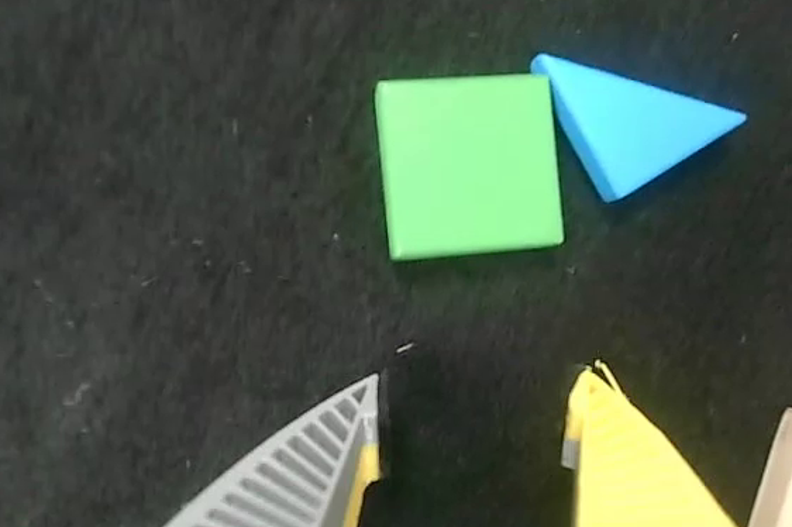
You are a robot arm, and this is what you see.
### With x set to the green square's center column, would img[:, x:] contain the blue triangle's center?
yes

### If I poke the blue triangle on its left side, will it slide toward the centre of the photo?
no

